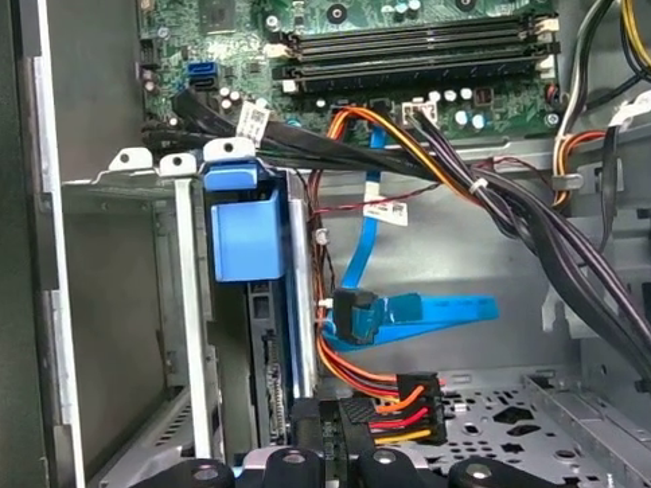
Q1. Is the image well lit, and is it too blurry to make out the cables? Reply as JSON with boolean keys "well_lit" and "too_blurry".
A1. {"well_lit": true, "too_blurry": false}

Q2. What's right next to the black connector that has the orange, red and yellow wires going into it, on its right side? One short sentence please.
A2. A perforated metal panel is just to the right of that connector.

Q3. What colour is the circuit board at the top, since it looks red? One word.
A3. Green

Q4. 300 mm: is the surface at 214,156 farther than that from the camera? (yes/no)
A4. No

